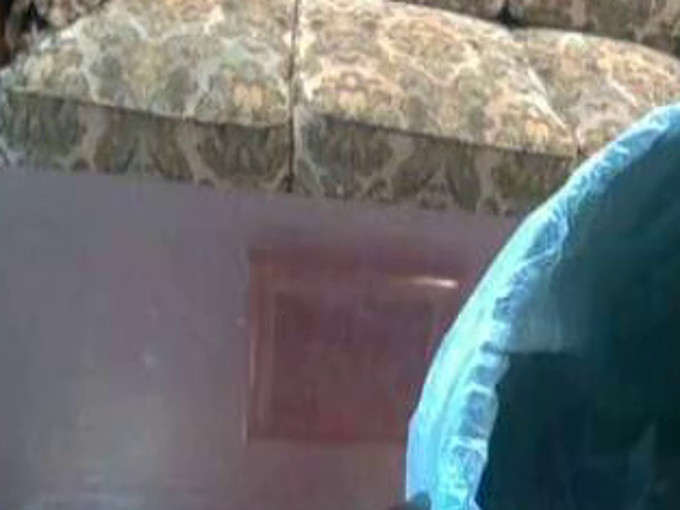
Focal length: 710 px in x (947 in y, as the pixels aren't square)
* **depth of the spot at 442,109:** 1.3 meters.
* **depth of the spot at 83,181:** 0.9 meters.
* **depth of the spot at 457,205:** 1.4 meters.
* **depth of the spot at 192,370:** 0.7 meters.
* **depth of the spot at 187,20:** 1.5 meters.
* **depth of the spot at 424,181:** 1.4 meters.
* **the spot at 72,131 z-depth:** 1.3 meters.
